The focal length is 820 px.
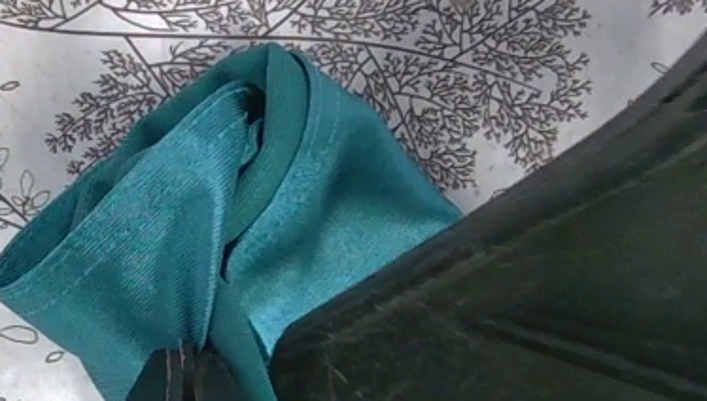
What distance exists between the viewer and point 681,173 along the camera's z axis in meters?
0.113

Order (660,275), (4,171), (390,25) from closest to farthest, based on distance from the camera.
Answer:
1. (660,275)
2. (4,171)
3. (390,25)

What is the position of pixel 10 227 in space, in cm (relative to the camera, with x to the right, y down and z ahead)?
(-7.3, 0.6, 16.4)

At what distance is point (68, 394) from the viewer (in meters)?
0.172

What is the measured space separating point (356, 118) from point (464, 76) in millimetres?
37

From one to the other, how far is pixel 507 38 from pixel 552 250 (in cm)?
8.4

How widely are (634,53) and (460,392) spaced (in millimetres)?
106

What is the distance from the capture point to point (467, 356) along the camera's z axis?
5.04 inches

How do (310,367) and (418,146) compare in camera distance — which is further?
(418,146)

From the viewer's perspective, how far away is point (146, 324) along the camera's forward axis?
140 millimetres

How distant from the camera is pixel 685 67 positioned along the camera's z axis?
0.437ft

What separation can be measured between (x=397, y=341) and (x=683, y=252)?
0.136 feet

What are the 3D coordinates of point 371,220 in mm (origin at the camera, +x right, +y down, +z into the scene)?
(3, 4, 168)

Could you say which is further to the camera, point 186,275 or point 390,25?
point 390,25

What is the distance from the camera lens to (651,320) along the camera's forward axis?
0.120 meters

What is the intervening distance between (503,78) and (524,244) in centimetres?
8.0

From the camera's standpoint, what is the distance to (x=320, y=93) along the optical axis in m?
0.157

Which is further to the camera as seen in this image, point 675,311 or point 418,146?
point 418,146

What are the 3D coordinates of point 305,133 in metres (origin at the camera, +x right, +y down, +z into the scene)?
(-0.010, -0.012, 0.154)

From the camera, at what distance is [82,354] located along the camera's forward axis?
146mm

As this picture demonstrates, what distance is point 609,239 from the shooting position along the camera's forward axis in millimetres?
119

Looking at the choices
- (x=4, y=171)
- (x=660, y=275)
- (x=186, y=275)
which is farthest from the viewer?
(x=4, y=171)

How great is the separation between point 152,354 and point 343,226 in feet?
0.159
